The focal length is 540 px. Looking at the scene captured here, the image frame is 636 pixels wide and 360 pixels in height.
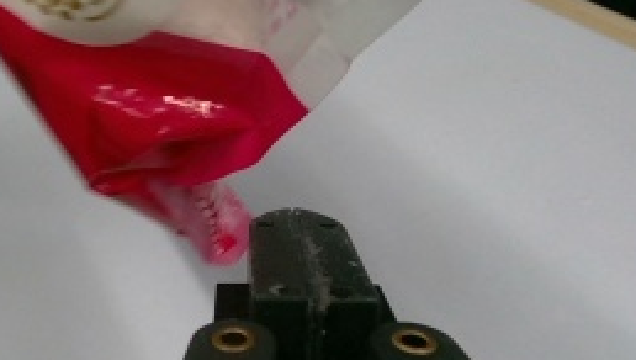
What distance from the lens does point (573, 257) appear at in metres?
0.268

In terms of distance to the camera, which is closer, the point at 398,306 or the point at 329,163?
the point at 398,306

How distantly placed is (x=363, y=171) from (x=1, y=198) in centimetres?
19.2

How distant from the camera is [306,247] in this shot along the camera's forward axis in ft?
0.311

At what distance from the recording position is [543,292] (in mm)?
250

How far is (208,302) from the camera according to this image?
22.1 centimetres

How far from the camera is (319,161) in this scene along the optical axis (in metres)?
0.300

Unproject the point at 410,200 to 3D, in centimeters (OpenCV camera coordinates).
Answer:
(4.6, 1.1, 28.5)

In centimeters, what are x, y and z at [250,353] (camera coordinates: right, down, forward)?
(-0.9, 2.3, 6.8)

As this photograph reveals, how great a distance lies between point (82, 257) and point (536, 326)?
20.0 cm

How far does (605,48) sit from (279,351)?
0.418m

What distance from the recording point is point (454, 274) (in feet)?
0.826

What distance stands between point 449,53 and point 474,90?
0.149ft

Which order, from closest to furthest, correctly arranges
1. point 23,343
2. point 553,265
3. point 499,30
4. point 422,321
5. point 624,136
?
point 23,343, point 422,321, point 553,265, point 624,136, point 499,30

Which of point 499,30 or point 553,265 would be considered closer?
point 553,265

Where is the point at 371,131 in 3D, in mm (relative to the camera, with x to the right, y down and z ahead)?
(30, -28, 325)

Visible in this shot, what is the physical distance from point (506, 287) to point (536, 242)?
0.116ft

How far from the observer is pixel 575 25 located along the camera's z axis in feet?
1.456

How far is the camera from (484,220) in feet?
0.920

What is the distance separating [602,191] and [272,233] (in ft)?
0.838

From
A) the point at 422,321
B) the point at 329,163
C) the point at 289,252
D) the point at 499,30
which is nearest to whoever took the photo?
the point at 289,252

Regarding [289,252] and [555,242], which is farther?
[555,242]

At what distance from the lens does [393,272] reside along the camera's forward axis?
247 mm
